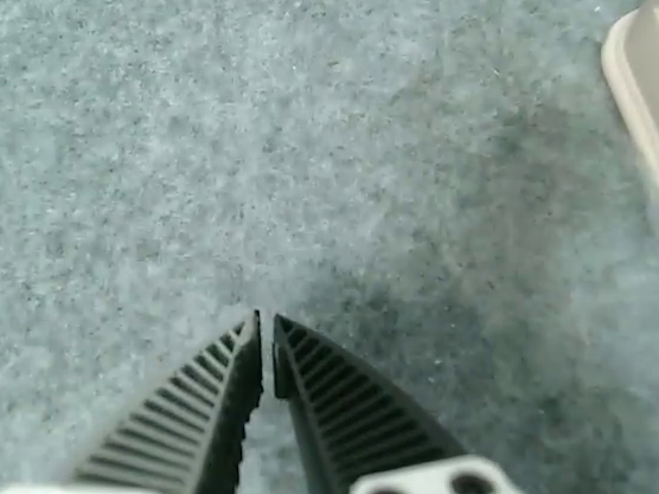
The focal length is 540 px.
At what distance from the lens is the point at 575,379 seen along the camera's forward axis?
0.17m

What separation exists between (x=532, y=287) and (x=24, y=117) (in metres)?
0.17

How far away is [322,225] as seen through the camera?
0.565ft

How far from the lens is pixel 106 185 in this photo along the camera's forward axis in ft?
0.57

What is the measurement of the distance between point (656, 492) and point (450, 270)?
8.7cm

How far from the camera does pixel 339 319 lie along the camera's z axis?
16.9 cm

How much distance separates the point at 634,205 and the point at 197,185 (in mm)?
138

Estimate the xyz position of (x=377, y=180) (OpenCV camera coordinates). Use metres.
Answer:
(0.016, -0.022, 0.174)

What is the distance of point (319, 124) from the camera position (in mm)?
177

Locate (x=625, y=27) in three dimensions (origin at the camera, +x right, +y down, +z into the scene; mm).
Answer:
(95, -71, 176)

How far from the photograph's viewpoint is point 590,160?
175mm

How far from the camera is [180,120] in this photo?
0.18m

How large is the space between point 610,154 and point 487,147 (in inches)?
1.51

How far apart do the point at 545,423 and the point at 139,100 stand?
16.4 centimetres

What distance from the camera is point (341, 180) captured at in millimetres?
174

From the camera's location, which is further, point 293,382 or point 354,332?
point 354,332

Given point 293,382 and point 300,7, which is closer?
point 293,382

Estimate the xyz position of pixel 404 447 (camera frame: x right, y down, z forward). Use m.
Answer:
(0.011, 0.030, 0.082)

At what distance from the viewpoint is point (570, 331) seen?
16.8cm

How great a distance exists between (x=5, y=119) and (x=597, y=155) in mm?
195
